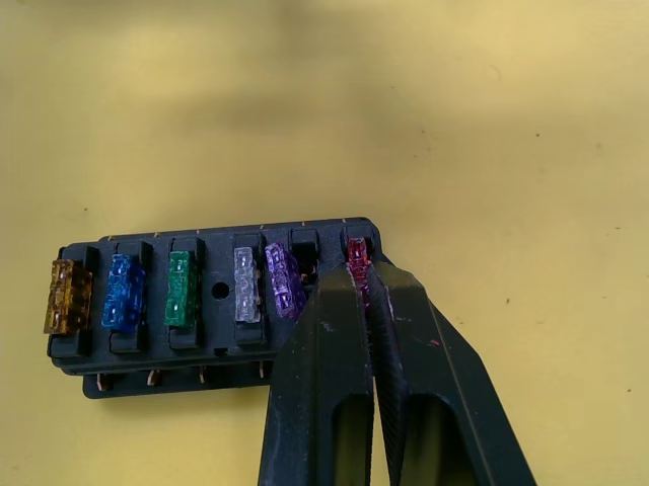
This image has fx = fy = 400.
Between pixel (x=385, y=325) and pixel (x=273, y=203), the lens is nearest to pixel (x=385, y=325).
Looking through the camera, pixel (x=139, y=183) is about 5.7 inches away.
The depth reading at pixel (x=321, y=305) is 2.9 inches.
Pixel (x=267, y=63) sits 6.4 inches from the camera.
